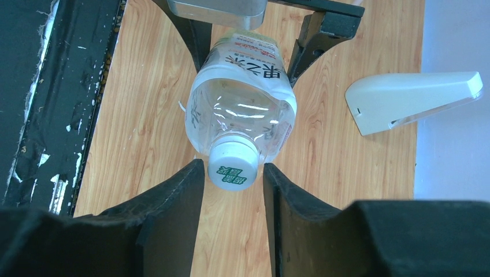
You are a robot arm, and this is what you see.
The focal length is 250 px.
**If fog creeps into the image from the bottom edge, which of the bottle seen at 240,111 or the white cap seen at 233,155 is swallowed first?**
the white cap

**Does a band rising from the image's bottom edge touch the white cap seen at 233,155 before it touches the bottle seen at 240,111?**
yes

